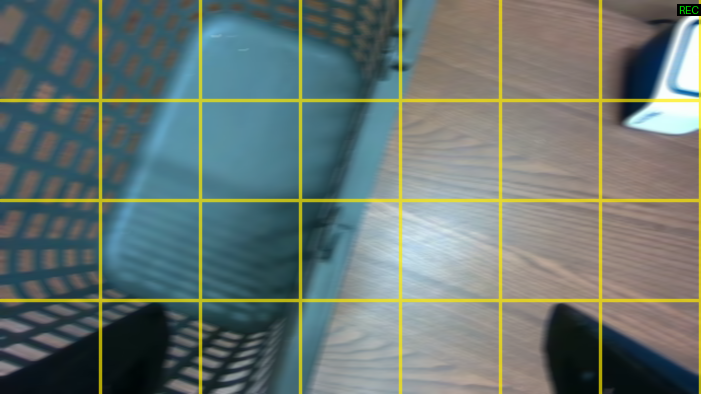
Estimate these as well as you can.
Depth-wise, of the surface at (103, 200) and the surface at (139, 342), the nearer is the surface at (139, 342).
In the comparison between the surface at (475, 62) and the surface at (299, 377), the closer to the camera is the surface at (299, 377).
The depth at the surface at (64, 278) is 342 millimeters.
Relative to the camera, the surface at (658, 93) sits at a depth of 424 millimeters.
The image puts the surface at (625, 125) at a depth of 480 millimeters.
